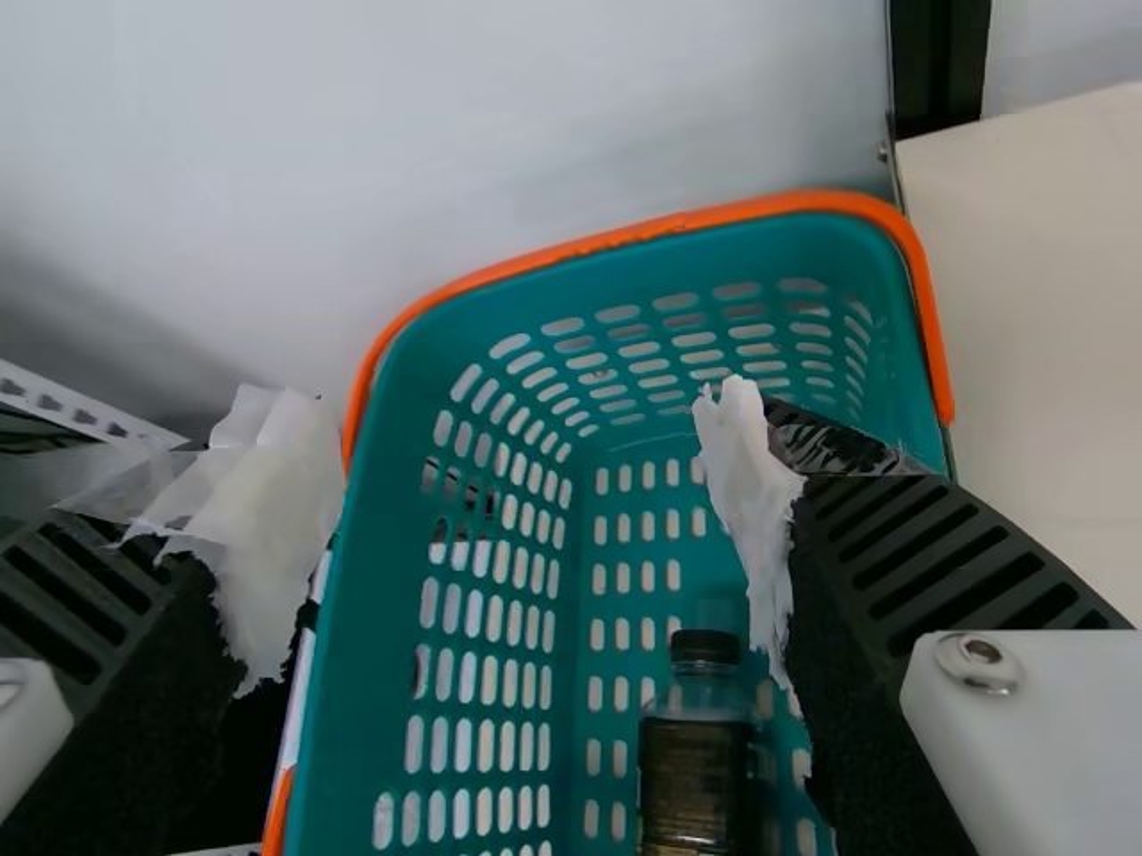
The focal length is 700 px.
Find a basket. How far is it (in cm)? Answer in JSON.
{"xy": [529, 544], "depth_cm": 45.7}
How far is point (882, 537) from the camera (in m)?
0.09
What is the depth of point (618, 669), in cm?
46.1
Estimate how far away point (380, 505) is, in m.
0.36
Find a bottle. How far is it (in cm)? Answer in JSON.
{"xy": [700, 726], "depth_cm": 35.5}
